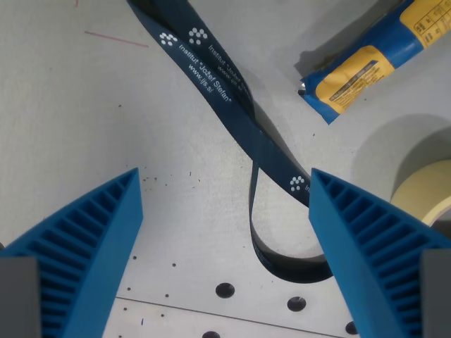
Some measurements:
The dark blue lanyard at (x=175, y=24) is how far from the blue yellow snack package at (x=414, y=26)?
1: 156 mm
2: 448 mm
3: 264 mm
1
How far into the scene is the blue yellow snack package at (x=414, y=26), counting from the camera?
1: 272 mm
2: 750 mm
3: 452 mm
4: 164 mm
1
